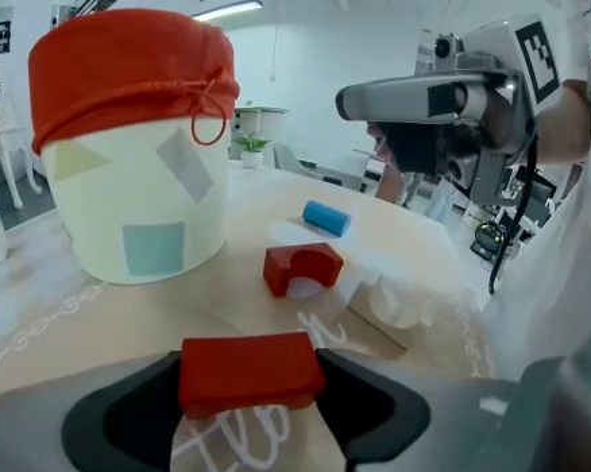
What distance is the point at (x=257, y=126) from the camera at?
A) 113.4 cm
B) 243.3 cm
B
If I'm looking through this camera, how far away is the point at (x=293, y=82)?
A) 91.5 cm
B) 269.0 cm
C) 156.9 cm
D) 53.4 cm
B
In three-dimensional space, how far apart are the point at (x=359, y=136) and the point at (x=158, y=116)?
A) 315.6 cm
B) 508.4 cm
A
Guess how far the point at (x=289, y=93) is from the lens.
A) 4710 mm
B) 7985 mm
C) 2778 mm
C
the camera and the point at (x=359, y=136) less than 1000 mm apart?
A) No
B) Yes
A
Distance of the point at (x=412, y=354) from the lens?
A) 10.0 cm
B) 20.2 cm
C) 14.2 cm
C
